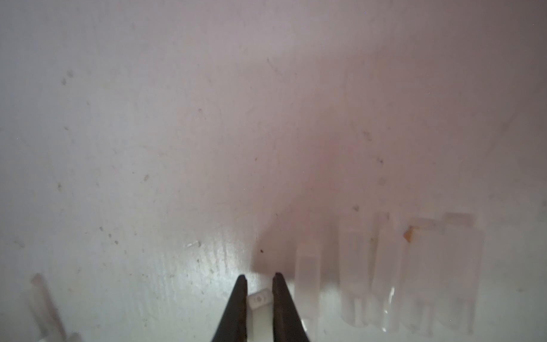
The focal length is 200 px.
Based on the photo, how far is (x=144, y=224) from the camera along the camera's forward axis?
4.16 inches

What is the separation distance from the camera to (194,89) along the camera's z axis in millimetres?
91

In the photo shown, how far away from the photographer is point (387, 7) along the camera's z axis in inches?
3.19

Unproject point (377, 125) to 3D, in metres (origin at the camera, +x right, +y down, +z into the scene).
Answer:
(0.044, -0.018, 0.088)

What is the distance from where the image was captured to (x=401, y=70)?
84mm

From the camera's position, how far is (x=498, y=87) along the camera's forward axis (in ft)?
0.27

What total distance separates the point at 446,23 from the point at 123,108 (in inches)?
5.64

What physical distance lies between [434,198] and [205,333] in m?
0.14

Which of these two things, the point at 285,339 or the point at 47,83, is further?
the point at 47,83

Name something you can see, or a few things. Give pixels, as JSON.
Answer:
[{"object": "translucent whitish plastic cap", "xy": [260, 305]}]

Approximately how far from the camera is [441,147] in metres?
0.09

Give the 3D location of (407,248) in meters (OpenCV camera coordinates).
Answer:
(0.062, 0.034, 0.096)

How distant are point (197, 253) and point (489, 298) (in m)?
0.14

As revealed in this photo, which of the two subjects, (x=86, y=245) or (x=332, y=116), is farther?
(x=86, y=245)

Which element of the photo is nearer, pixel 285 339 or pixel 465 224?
pixel 285 339

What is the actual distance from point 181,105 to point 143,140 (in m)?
0.03

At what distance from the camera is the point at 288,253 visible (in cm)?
10.2

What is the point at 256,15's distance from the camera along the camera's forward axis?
0.08 metres
